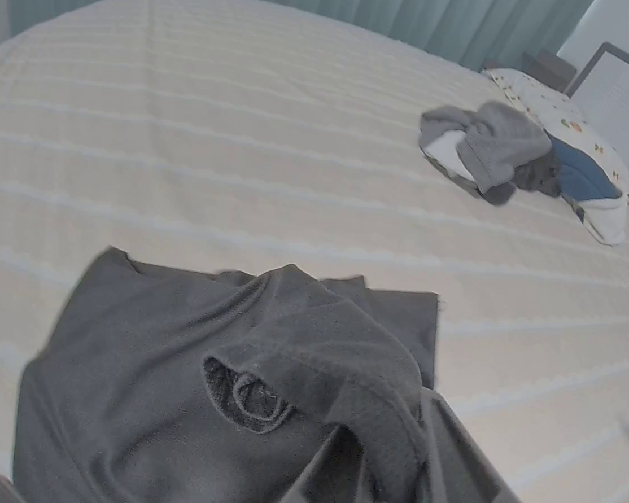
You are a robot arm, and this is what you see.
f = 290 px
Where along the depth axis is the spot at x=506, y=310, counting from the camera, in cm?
28 cm
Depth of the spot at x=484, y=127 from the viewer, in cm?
39 cm
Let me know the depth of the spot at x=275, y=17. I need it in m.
0.81 m
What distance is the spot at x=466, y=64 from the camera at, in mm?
1280 mm
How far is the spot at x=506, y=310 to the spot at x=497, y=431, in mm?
141 mm
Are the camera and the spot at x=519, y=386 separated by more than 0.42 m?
no
